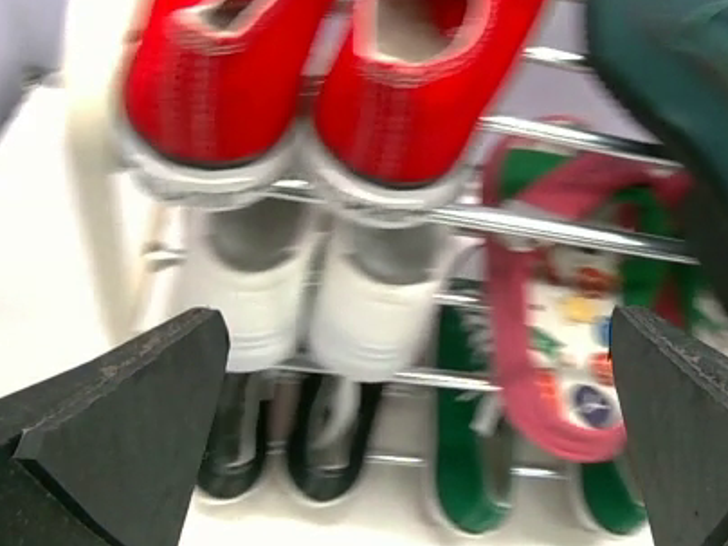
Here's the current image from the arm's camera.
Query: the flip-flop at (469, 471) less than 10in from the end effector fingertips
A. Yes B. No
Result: B
